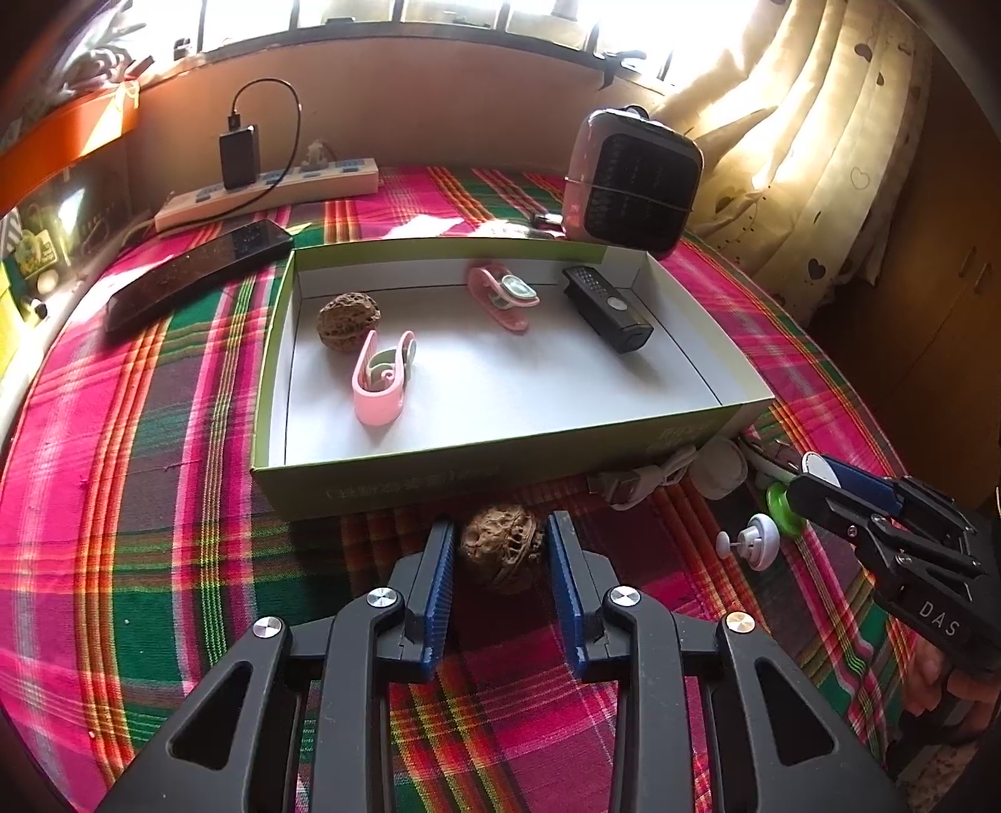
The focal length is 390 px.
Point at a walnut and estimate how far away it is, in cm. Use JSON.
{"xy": [502, 540], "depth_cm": 10.6}
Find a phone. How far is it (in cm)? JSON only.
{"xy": [206, 258], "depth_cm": 20.5}
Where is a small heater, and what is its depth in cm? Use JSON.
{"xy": [634, 176], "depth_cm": 25.2}
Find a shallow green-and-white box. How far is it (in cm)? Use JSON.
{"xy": [498, 408], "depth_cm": 17.5}
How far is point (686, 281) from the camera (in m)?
0.324
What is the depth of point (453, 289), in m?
0.227
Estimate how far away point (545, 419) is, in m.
0.176
